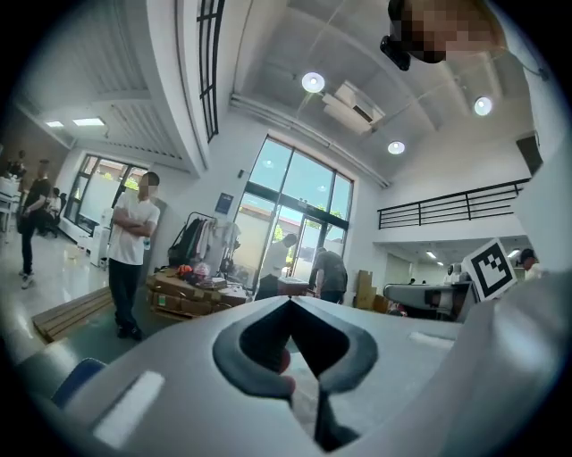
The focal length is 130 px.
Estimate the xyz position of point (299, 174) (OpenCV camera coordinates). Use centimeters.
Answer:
(36.2, -166.2, 376.9)

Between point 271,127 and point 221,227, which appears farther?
point 271,127

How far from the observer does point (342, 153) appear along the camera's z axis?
369.8cm

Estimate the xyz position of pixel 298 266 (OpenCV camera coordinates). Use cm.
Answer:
(28.4, 95.2, 355.4)

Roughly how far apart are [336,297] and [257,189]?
2.868 metres

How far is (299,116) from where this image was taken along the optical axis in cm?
330.2

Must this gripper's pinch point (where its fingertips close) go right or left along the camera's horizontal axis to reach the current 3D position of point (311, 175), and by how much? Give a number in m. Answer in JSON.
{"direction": "right", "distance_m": 0.724}

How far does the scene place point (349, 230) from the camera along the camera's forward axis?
13.496 ft

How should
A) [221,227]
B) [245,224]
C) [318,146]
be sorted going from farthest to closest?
1. [318,146]
2. [245,224]
3. [221,227]

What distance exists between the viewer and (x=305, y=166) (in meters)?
3.862

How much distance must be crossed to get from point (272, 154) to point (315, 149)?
1.296 meters

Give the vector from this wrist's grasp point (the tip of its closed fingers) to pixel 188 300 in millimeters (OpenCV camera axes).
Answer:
(-1212, 789, 1207)

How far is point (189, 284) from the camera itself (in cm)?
144.9

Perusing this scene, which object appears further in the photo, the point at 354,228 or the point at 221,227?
the point at 354,228

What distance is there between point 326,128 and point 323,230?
328.3 cm

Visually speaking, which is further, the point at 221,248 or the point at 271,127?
the point at 271,127

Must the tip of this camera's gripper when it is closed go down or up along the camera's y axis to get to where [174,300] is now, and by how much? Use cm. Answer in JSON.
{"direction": "down", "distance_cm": 77.7}

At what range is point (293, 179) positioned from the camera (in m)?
3.680

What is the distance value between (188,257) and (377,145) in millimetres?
6293

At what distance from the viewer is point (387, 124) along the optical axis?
298.7 centimetres

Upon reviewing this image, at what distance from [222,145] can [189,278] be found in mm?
3012

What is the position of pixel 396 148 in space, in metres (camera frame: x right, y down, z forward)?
(3.161, -2.406, 2.929)

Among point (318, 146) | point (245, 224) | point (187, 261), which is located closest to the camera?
point (187, 261)

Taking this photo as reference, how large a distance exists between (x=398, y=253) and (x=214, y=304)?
6499 mm

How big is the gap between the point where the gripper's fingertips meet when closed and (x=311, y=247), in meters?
3.726

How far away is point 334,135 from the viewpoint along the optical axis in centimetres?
372.1

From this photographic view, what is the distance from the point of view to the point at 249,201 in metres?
3.219
